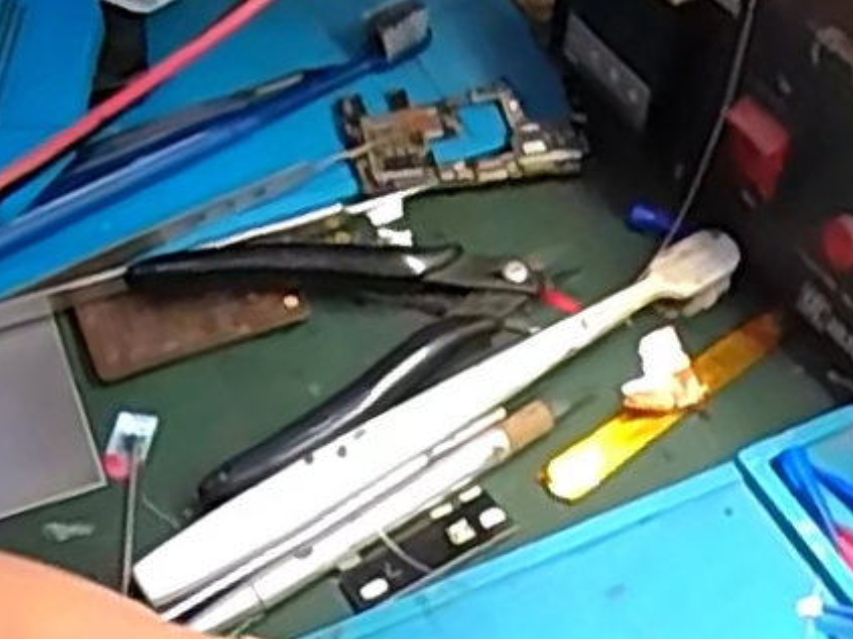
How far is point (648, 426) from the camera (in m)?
0.349
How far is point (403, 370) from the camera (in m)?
0.361
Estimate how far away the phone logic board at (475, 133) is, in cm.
41.4
